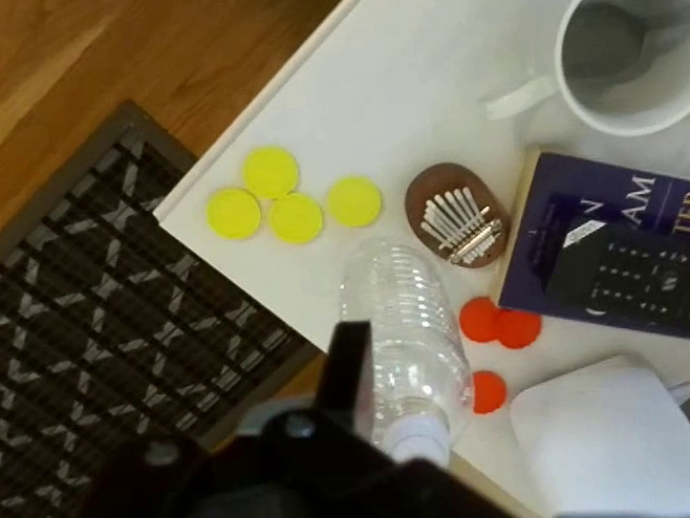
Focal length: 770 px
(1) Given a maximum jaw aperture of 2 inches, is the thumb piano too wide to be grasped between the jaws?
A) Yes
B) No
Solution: A
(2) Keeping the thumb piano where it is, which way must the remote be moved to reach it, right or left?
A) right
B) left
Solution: B
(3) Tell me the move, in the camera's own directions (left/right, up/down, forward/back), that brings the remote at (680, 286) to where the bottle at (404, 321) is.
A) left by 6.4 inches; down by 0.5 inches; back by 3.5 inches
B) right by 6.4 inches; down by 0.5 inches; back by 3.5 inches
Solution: A
